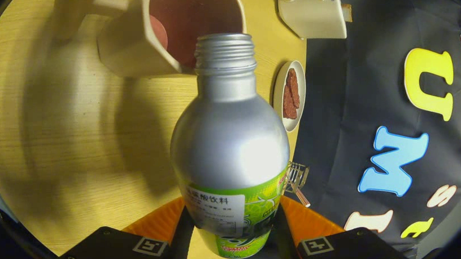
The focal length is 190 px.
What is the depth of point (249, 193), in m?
0.081
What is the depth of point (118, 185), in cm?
19.2
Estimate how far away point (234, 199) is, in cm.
8.2
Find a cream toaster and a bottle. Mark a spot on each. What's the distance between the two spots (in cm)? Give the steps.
Cream toaster: at (314, 11), depth ≈ 34.6 cm
Bottle: at (229, 140), depth ≈ 7.5 cm
Offset across the image ≈ 38.1 cm
Depth offset = 34.6 − 7.5 = 27.1 cm
Straight-line distance = √(offset across the image² + depth offset²) = √(38.1² + 27.1²) = 46.8 cm
